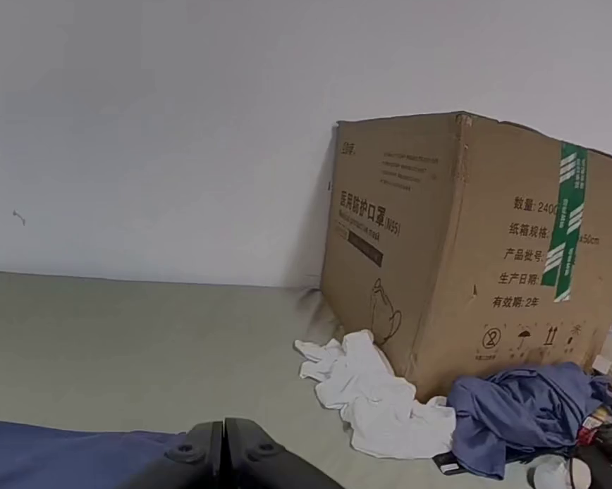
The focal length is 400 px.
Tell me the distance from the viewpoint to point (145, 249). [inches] About 42.7 inches.
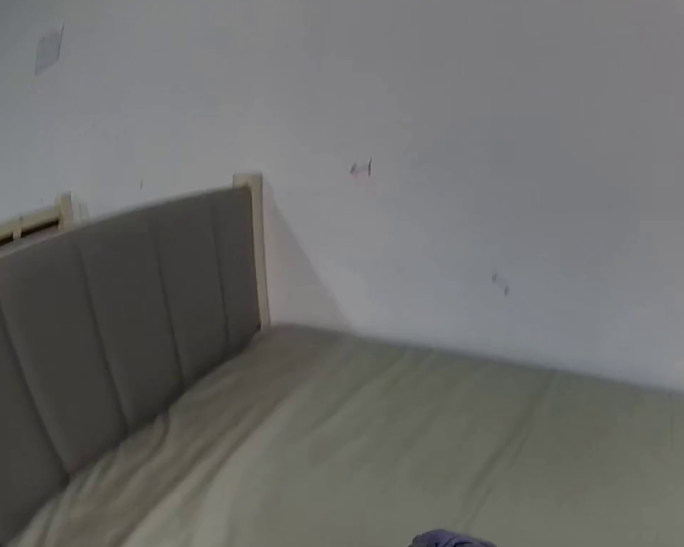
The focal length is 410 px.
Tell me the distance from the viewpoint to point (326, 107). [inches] About 35.7 inches.
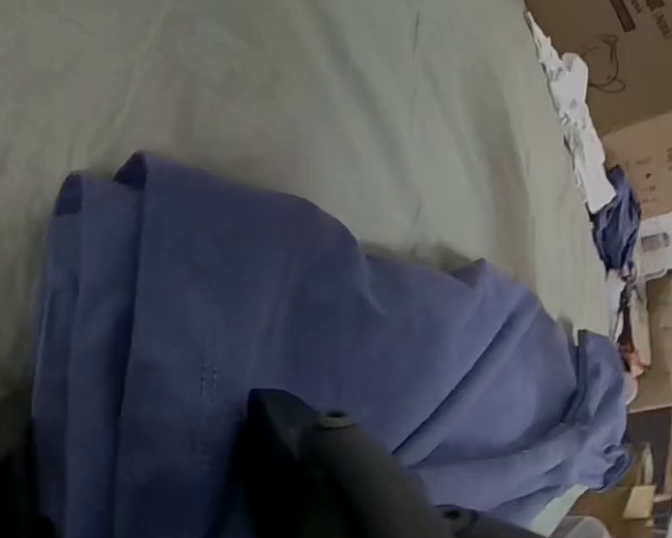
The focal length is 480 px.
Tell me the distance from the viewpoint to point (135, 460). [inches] About 3.7 inches.
